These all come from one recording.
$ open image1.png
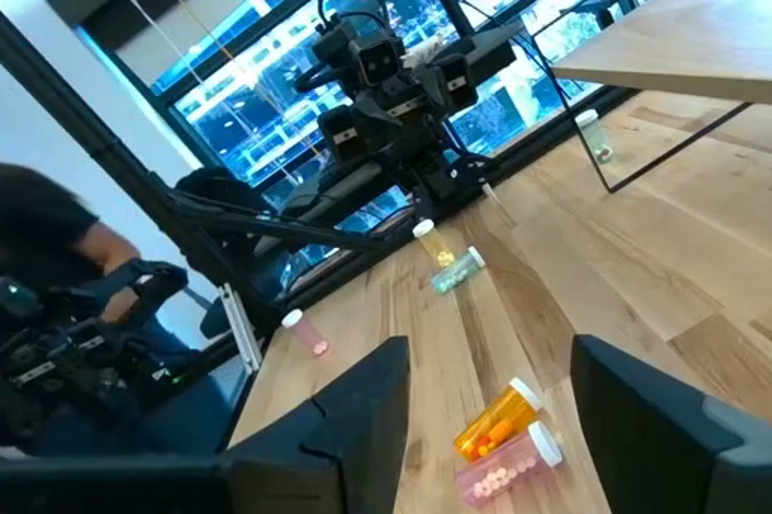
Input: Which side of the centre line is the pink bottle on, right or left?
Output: right
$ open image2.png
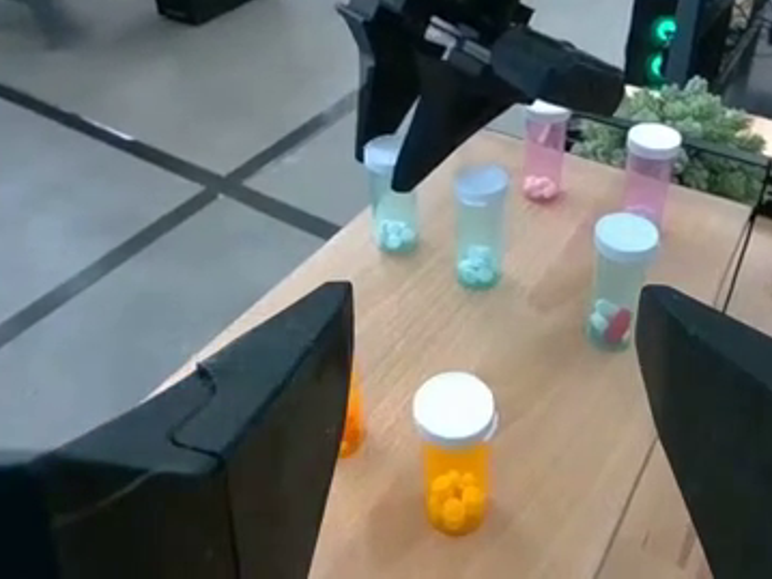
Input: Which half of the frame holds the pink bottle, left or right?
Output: right
